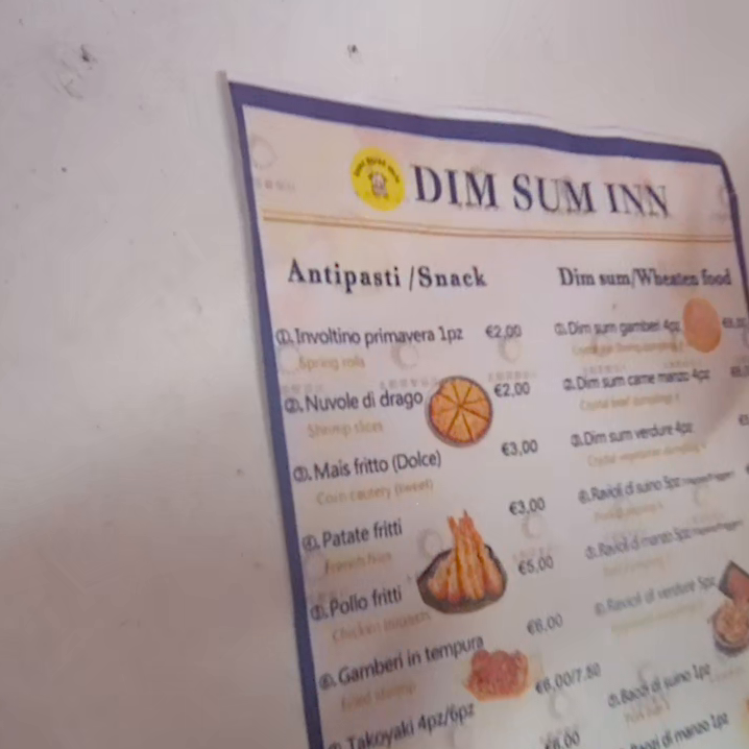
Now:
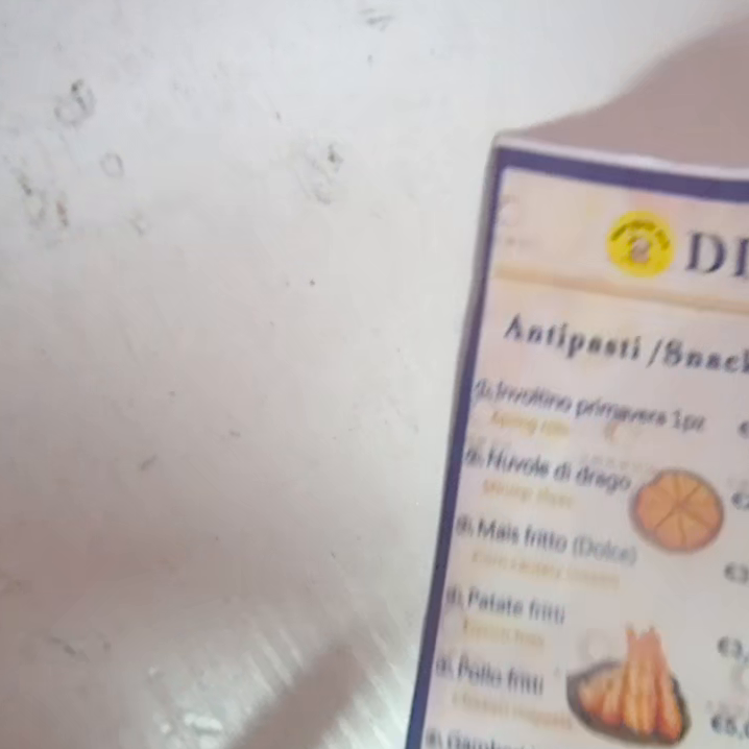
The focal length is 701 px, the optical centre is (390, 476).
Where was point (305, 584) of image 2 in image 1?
[66, 454]
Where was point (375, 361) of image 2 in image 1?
[144, 244]
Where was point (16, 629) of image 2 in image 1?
out of view
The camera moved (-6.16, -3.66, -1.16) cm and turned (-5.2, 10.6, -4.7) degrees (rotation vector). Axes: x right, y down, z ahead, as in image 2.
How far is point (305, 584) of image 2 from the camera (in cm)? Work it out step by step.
In image 1: (66, 454)
Lens distortion: small
Without the rotation = (66, 454) rotated by (5.2, -10.6, 4.7) degrees = (-106, 348)
Parallax in x = -106 - 305 = -411 px
Pixels from centre = -106 - 390 = -496 px
Depth = (focal length * move right - pixels from centre * move ahead) / parallax = (701 * (-6.16) - (-496) * (-1.16)) / (-411) = (-4318.16 - 575.36) / (-411) = -4893.52 / (-411) = 11.9 cm
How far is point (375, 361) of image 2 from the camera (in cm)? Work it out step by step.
In image 1: (144, 244)
Lens distortion: small, but non-square pixels can throw off triangulation
Estimated depth ≈ 12.7 cm
